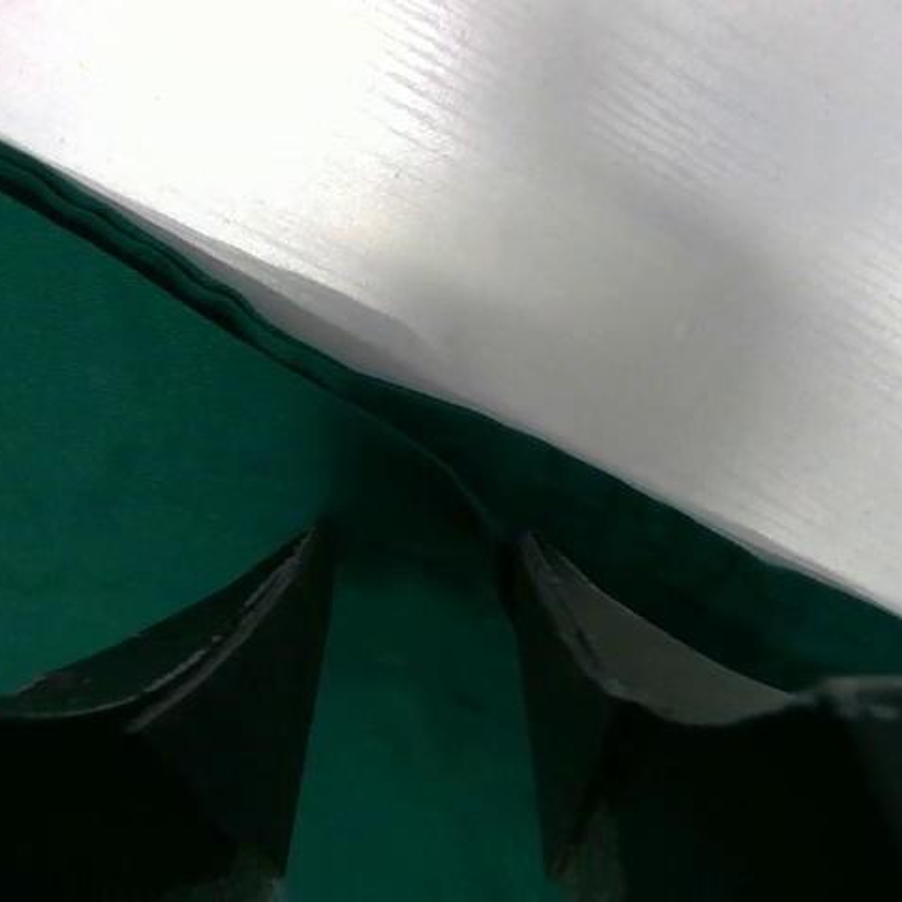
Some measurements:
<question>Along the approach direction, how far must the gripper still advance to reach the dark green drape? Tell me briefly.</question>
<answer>Estimated 1.0 in.</answer>
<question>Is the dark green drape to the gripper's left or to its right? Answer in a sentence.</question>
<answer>That's left.</answer>
